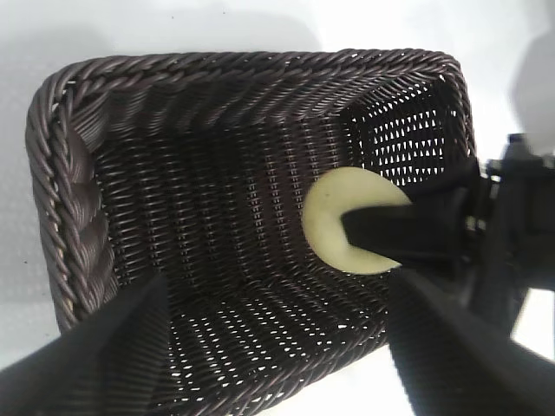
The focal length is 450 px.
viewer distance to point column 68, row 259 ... 19 cm
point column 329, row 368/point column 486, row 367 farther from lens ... point column 329, row 368
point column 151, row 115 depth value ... 26 cm
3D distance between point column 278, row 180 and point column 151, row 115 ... 12 cm
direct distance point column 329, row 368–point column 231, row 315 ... 7 cm
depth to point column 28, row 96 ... 27 cm
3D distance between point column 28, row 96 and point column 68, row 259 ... 13 cm
